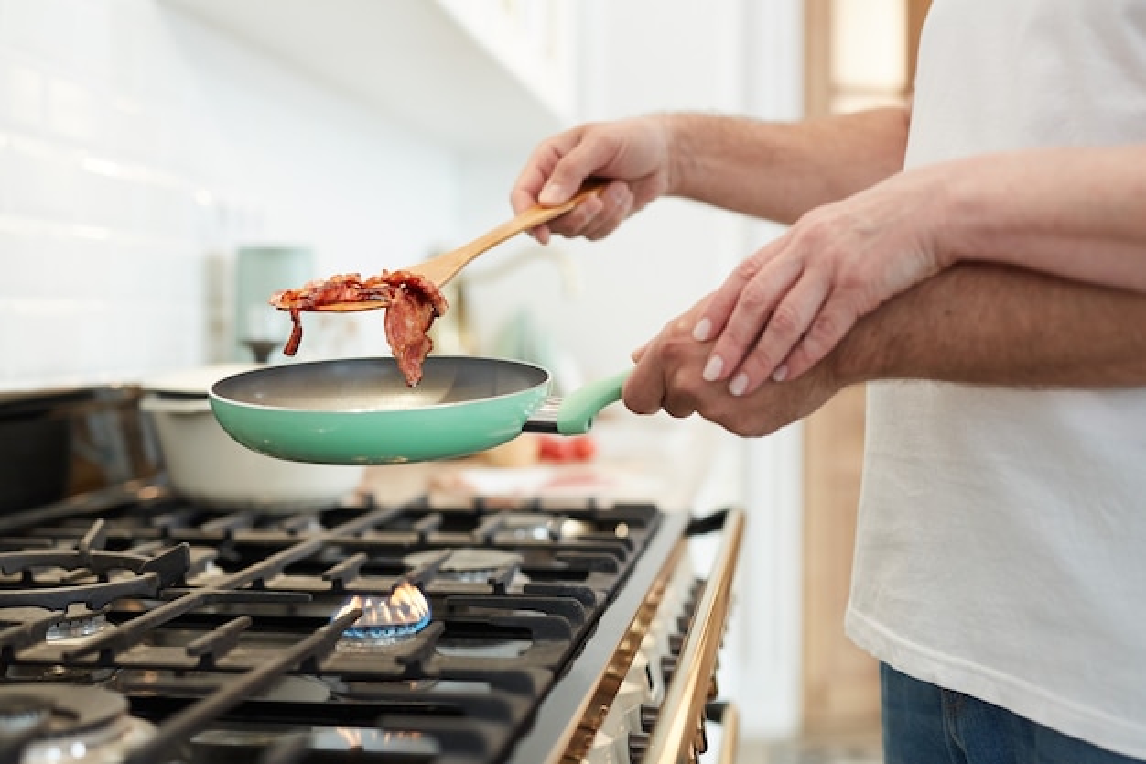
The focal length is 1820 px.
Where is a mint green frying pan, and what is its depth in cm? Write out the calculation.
Pixel: (398, 411)
Edges: (215, 414), (617, 400)
Size in pixels = √((617 - 215)² + (414 - 400)²) = 402 px
Real size ≈ 27.6 cm
Depth = focal length · real size / size in pixels = 1820 · 27.6 / 402 = 125.0 cm
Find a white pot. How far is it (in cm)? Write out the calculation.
Pixel: (229, 458)
Edges: (140, 402), (334, 504)
Size in pixels = √((334 - 140)² + (504 - 402)²) = 219 px
Real size ≈ 19.5 cm
Depth = focal length · real size / size in pixels = 1820 · 19.5 / 219 = 162.1 cm
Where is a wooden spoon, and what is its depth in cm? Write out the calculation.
Pixel: (471, 250)
Edges: (284, 308), (606, 184)
Size in pixels = √((606 - 284)² + (308 - 184)²) = 345 px
Real size ≈ 25.9 cm
Depth = focal length · real size / size in pixels = 1820 · 25.9 / 345 = 136.6 cm
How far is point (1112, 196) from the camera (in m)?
1.116
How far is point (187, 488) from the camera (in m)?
1.634
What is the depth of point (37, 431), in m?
1.546
